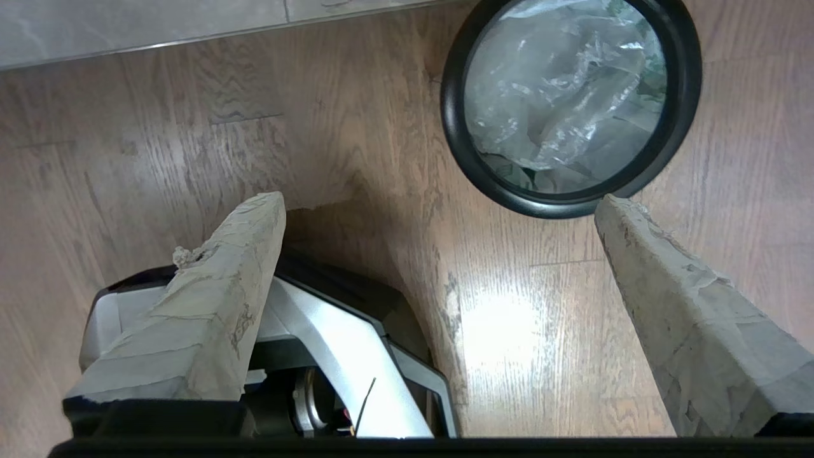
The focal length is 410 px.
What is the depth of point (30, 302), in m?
0.851
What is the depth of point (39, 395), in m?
0.939
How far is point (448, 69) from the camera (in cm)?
33.5
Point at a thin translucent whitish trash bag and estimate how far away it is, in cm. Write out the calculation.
Pixel: (566, 74)
Endpoints: (465, 96), (663, 96)
Apparent span = 663 - 465 = 198 px
Real span: about 16.6 cm
Depth = focal length * real span / apparent span = 410 * 16.6 / 198 = 34.4 cm
